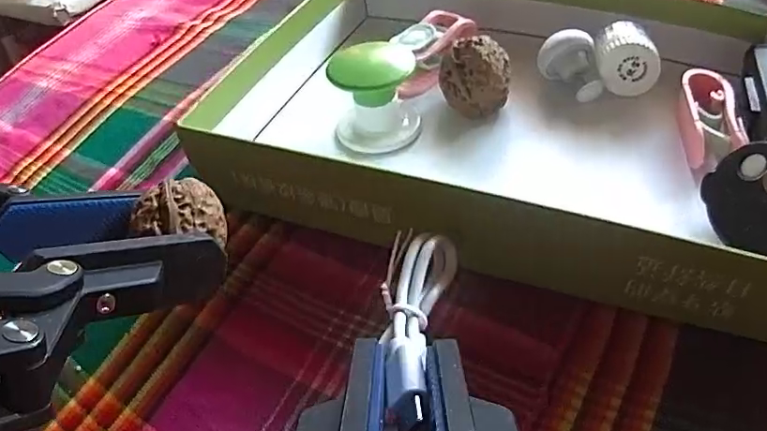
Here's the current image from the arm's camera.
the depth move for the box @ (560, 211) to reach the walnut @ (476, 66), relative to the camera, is farther
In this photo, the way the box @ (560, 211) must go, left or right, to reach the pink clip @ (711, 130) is right.
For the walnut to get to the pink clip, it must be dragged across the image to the right.
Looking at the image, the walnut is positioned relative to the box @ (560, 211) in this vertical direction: up.
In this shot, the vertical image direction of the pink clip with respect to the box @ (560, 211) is up.
